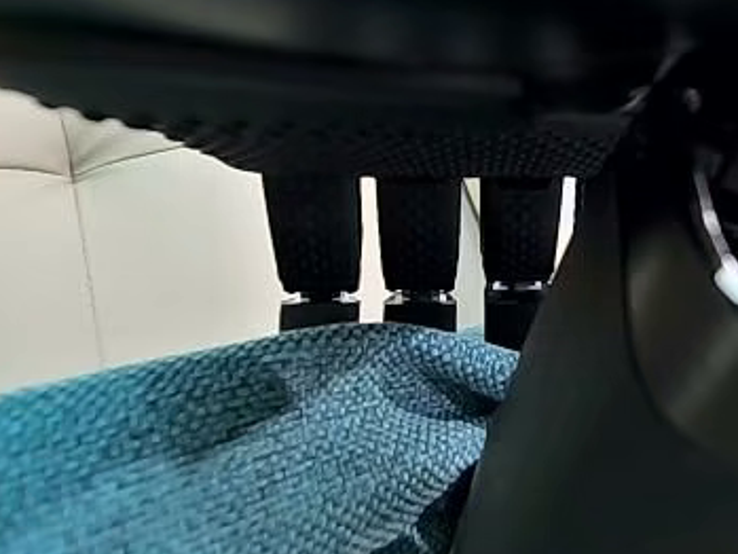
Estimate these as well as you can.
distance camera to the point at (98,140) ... 50.2 centimeters.
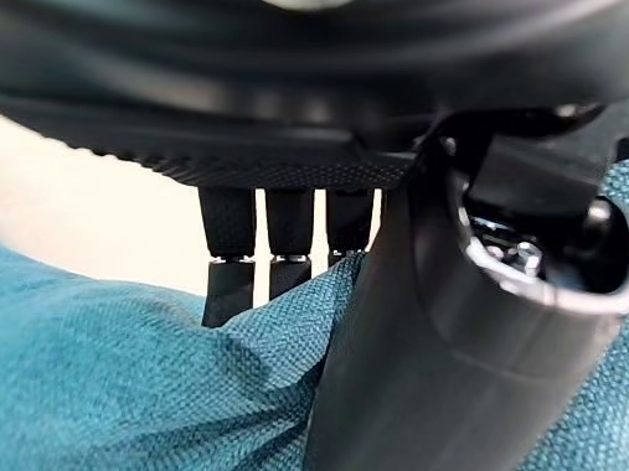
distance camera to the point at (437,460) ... 7.5 centimeters.
